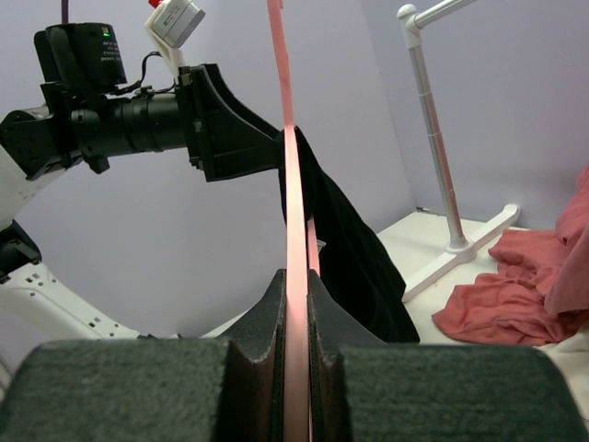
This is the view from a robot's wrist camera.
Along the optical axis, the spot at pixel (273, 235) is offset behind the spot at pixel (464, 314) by 34 cm.
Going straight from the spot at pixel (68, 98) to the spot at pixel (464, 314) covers 58 cm.
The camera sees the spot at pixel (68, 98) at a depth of 34 cm.
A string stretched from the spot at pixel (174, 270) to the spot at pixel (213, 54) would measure 48 cm.
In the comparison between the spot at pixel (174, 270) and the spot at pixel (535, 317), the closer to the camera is the spot at pixel (535, 317).
